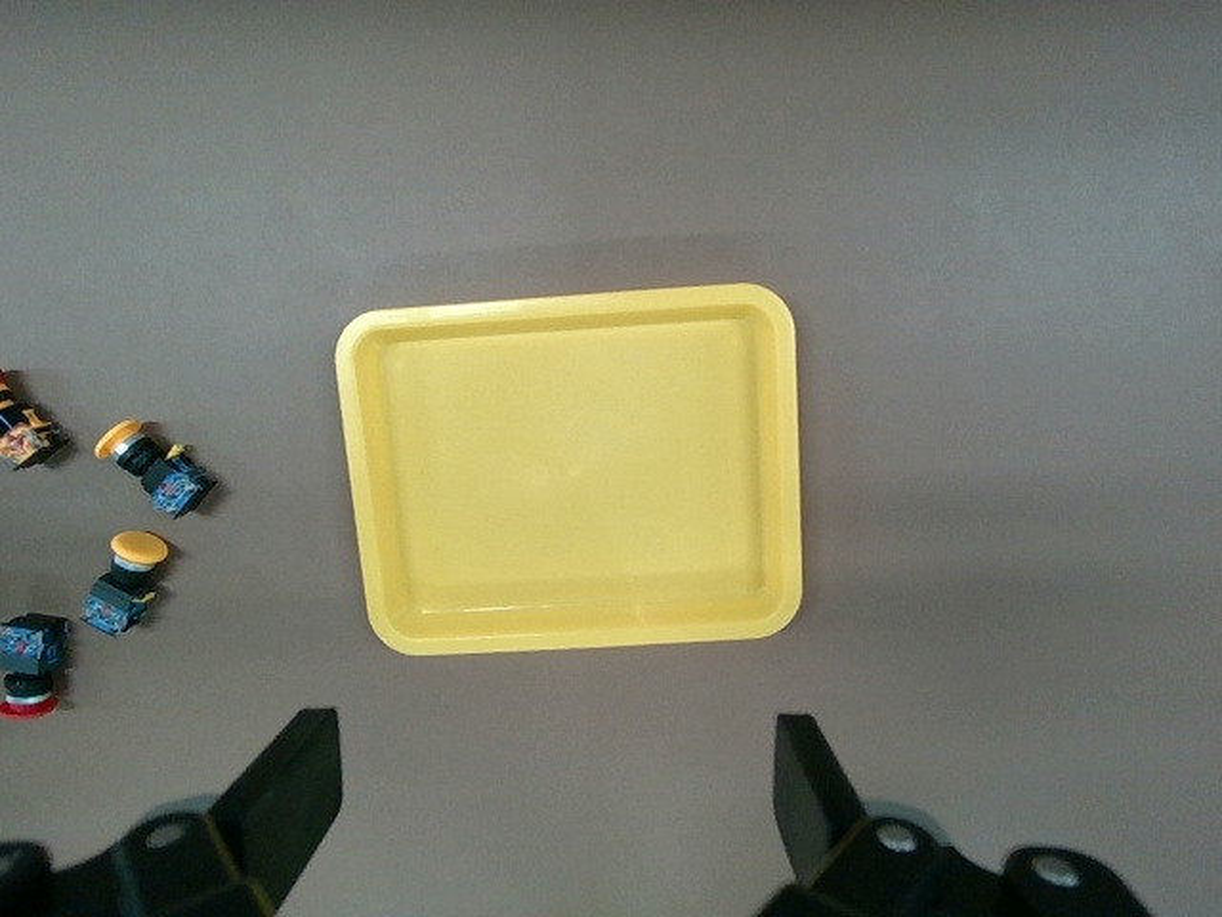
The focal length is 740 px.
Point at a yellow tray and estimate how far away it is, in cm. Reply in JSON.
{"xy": [575, 463], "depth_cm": 57.4}
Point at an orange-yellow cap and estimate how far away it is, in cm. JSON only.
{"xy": [142, 549], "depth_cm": 57.3}
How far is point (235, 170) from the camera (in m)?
0.546
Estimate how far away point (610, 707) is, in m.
0.607
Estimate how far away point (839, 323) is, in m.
0.549
